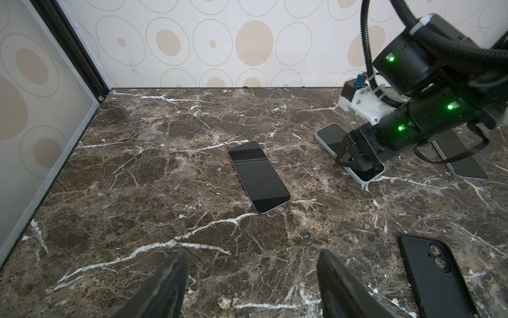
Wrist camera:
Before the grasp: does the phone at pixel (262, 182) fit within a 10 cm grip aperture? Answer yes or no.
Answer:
Yes
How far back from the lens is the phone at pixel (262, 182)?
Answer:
Somewhere near 33.6 cm.
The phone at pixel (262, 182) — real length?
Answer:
It measures roughly 14.6 cm.
